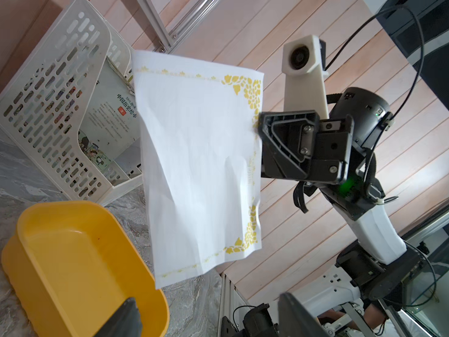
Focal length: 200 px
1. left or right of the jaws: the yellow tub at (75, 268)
left
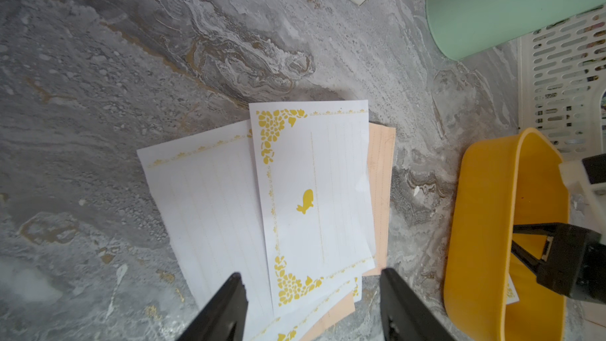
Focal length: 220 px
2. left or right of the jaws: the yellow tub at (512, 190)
right
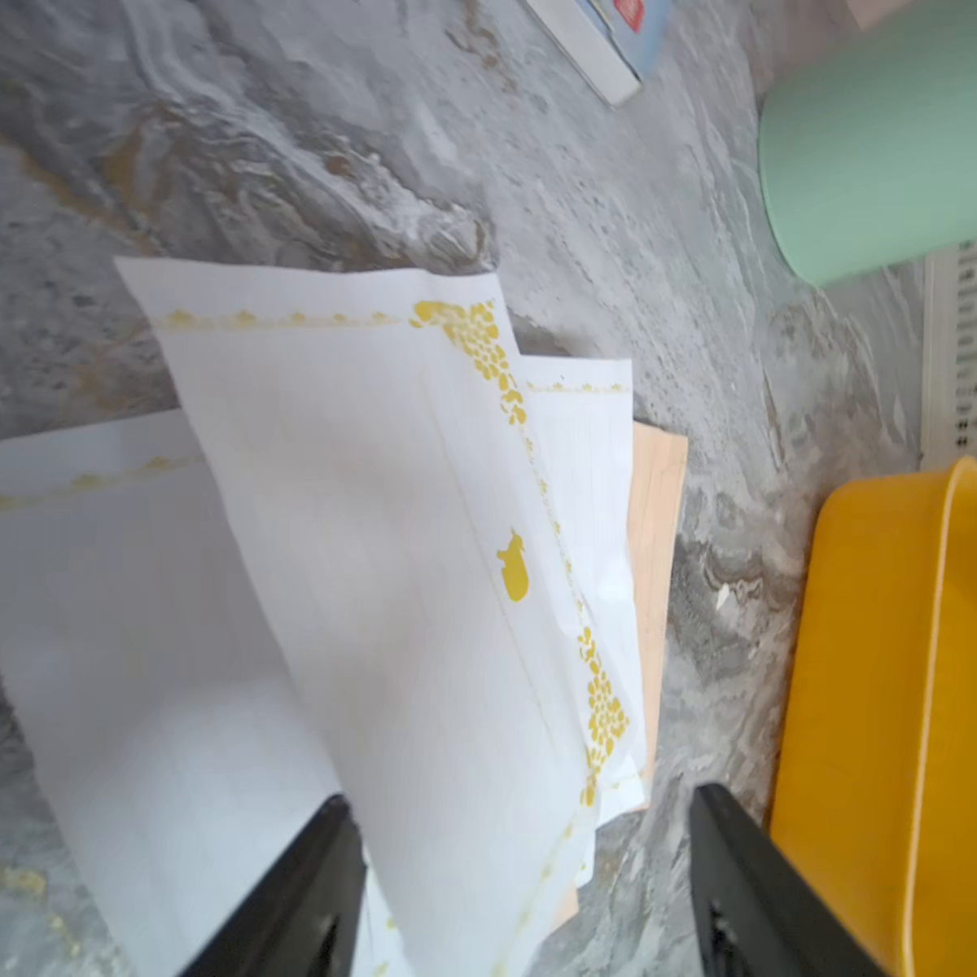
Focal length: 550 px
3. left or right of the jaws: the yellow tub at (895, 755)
right
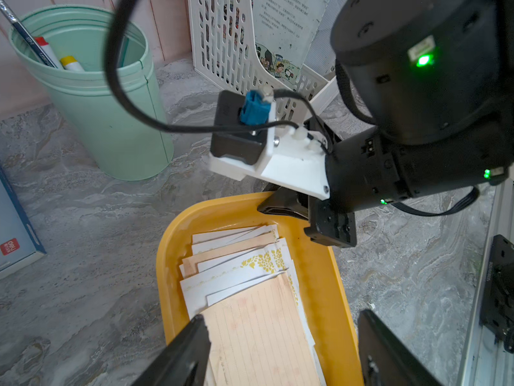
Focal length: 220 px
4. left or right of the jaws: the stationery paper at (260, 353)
left
